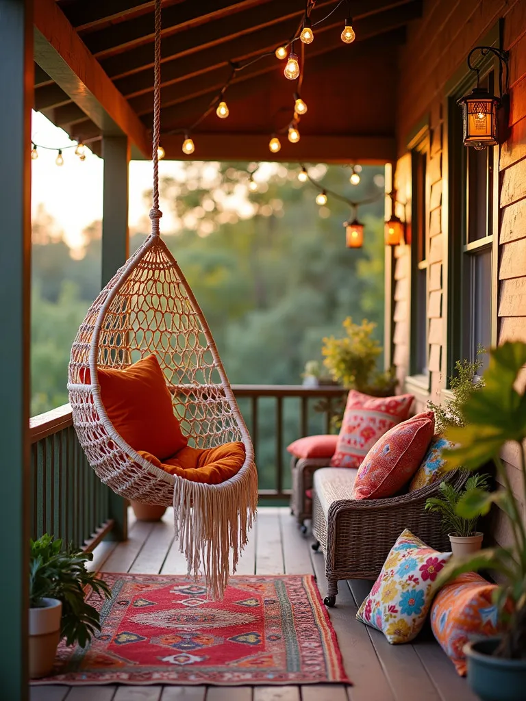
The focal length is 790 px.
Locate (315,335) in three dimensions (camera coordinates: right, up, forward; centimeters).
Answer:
(95, 27, 1434)

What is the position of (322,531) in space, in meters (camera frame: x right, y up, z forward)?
(0.31, -0.93, 4.08)

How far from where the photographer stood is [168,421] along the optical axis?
3822 millimetres

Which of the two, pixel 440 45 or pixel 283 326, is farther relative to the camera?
pixel 283 326

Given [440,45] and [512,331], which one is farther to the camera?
[440,45]

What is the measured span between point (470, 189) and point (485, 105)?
2.90 feet

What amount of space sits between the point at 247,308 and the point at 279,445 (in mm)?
8875

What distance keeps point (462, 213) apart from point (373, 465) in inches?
60.3

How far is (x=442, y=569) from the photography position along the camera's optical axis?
307 centimetres

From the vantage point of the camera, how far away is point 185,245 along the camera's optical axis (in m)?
15.0

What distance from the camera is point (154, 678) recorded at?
2764 millimetres

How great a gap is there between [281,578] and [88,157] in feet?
33.8

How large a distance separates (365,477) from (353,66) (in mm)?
3535

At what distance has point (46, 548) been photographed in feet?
9.59

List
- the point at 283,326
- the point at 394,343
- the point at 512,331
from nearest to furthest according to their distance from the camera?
the point at 512,331 → the point at 394,343 → the point at 283,326

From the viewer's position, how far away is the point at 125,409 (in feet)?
11.9

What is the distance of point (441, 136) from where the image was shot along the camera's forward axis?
452 cm

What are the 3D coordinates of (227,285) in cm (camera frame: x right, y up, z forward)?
(-68, 122, 1493)

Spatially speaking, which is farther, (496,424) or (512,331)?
(512,331)

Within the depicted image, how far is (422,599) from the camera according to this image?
10.0 ft

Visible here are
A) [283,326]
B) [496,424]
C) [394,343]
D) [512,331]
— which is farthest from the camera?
[283,326]

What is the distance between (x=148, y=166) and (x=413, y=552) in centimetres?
1322

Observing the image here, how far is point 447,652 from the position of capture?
289 centimetres
